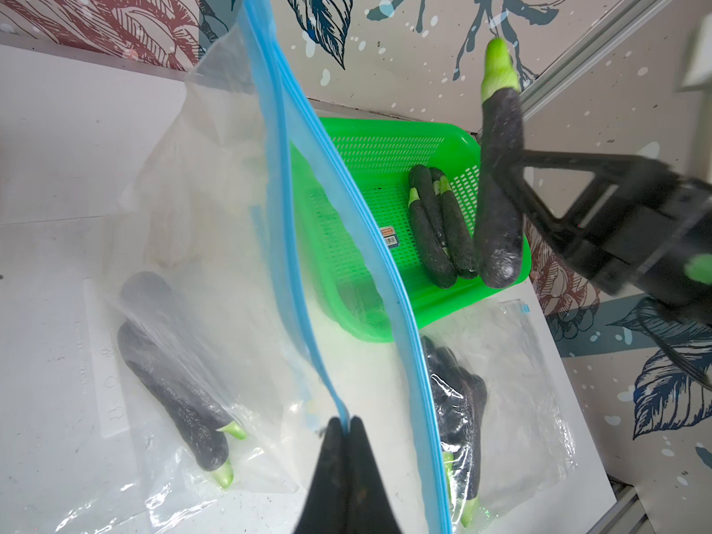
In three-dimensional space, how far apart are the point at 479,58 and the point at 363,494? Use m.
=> 0.692 metres
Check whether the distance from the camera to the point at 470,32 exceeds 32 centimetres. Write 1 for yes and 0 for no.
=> 1
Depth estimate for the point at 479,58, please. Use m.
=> 0.570 metres
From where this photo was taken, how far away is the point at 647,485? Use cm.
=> 55.4 centimetres
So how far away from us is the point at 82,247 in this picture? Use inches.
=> 11.4 inches
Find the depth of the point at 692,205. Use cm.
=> 15.3 centimetres
